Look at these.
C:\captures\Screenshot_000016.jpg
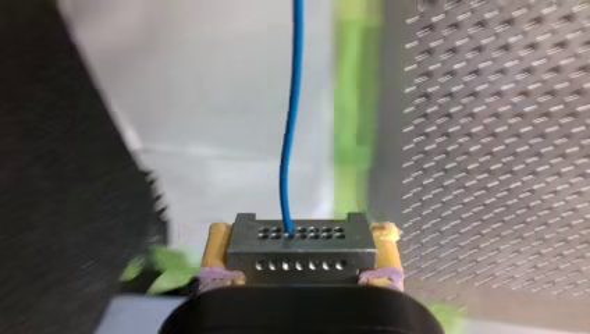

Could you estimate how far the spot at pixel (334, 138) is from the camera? 43.1 cm
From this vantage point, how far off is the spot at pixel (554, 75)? 33.6 cm
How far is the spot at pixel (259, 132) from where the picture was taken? 46.6 cm
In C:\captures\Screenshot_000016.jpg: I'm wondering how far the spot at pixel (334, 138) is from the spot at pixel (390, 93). 7.5 cm
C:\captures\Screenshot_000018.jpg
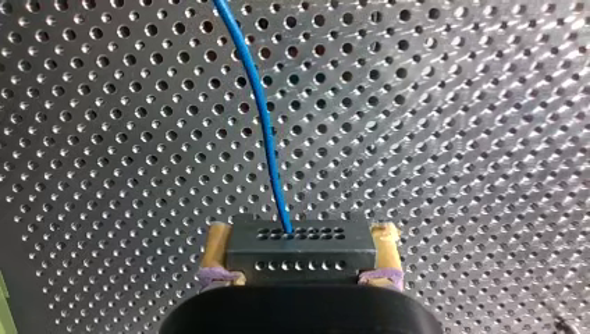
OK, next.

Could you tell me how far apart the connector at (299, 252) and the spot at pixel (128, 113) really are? 27.1 cm
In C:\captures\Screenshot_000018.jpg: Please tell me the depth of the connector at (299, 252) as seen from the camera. 9.8 cm
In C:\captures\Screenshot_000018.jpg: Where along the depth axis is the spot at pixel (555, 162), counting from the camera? 33.3 cm
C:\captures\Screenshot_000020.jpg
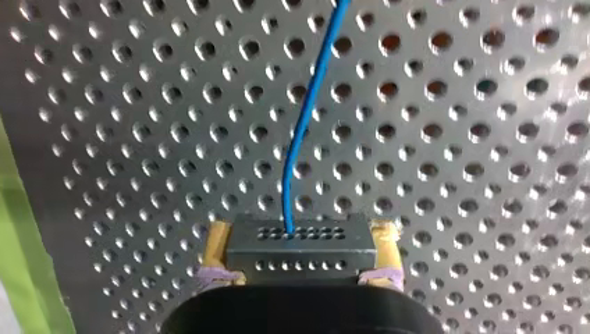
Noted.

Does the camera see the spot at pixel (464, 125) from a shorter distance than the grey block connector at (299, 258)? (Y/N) N
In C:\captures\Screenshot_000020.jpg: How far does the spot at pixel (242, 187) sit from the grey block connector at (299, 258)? 12.3 cm
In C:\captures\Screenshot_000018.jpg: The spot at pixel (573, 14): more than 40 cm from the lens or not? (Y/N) N
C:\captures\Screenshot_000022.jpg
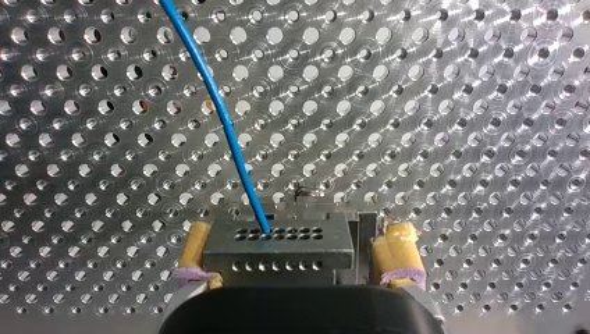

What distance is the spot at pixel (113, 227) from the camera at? 28.8 cm
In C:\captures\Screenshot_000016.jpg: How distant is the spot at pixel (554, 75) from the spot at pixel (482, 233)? 17.5 cm
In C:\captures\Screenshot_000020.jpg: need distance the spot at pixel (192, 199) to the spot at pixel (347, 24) 12.1 cm
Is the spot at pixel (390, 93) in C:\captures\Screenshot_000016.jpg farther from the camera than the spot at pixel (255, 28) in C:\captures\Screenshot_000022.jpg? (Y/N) Y
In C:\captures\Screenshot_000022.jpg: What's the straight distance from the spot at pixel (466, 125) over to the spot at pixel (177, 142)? 18.5 cm
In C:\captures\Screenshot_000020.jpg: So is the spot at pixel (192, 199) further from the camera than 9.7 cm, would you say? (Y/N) Y
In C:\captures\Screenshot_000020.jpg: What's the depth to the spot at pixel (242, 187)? 21.7 cm
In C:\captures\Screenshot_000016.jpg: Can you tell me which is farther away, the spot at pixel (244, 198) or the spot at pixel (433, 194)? the spot at pixel (244, 198)
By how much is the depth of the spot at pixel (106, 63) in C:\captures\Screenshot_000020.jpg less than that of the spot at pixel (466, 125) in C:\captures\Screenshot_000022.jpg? 8.1 cm
